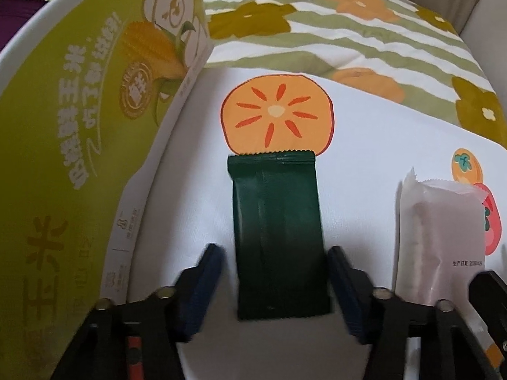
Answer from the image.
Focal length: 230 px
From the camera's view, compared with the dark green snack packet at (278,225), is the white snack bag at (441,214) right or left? Right
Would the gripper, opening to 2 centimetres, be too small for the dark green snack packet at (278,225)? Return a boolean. True
